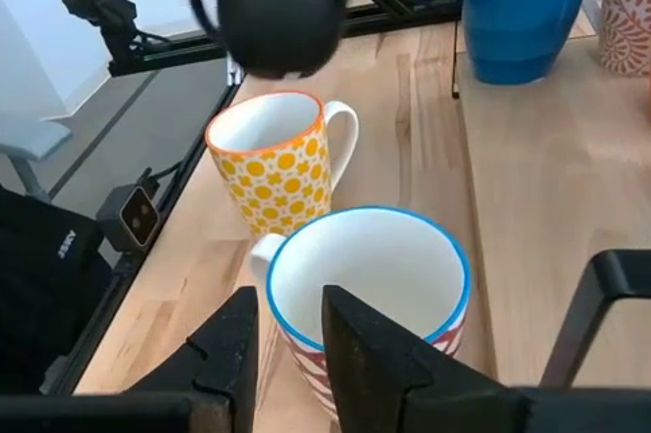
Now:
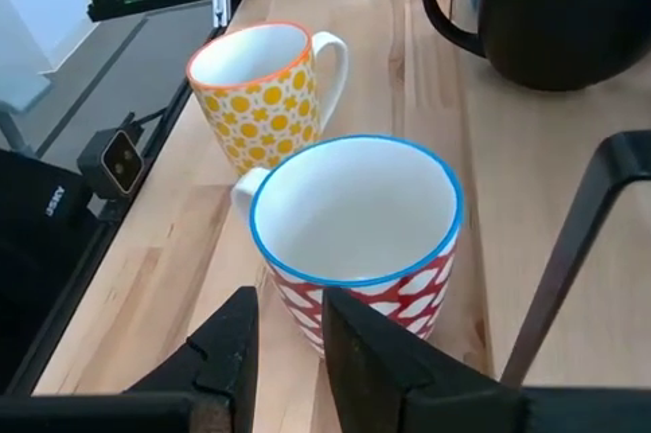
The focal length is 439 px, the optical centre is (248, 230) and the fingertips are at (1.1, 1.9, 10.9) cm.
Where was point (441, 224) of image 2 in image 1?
[450, 298]
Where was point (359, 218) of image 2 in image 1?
[371, 284]
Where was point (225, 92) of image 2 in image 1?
[241, 157]
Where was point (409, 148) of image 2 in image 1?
[419, 222]
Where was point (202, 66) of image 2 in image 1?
[219, 133]
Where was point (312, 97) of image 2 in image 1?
[324, 162]
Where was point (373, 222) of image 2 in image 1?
[384, 288]
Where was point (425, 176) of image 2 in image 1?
[435, 251]
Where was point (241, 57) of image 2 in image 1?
[256, 124]
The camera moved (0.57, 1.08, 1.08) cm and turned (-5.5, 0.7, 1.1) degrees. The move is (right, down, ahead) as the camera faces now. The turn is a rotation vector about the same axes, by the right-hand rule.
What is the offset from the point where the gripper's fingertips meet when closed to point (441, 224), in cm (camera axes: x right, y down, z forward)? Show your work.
In image 1: (450, 298)
Lens distortion: small
Without the rotation = (450, 298) rotated by (5.5, -0.7, -1.1) degrees = (442, 251)
Parallax in y = 251 - 224 = 27 px
Pixels from centre = 251 - 230 = 21 px
Depth = (focal length * move down - pixels from centre * move ahead) / parallax = (439 * 1.08 - 21 * 1.08) / 27 = (474.12 - 22.68) / 27 = 451.44 / 27 = 16.7 cm
Right of the camera = (x - centre x) * depth / focal length = (441 - 248) * 16.7 / 439 = 7.3 cm
Down from the camera = (y - centre y) * depth / focal length = (224 - 230) * 16.7 / 439 = -0.2 cm
Offset = (right, down, depth) - fingertips = (7.3, -0.2, 16.7) - (1.1, 1.9, 10.9) = (6.2, -2.1, 5.8) cm
Between the fingers? no
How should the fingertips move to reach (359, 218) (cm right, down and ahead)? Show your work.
In image 1: (371, 284)
Lens distortion: small
Without the rotation = (371, 284) rotated by (5.5, -0.7, -1.1) degrees = (365, 239)
Parallax in y = 239 - 218 = 21 px
Pixels from centre = 239 - 230 = 9 px
Depth = (focal length * move down - pixels from centre * move ahead) / parallax = (439 * 1.08 - 9 * 1.08) / 21 = (474.12 - 9.72) / 21 = 464.4 / 21 = 22.1 cm
Right of the camera = (x - centre x) * depth / focal length = (359 - 248) * 22.1 / 439 = 5.6 cm
Down from the camera = (y - centre y) * depth / focal length = (218 - 230) * 22.1 / 439 = -0.6 cm
Offset = (right, down, depth) - fingertips = (5.6, -0.6, 22.1) - (1.1, 1.9, 10.9) = (4.5, -2.5, 11.2) cm
Between the fingers? no
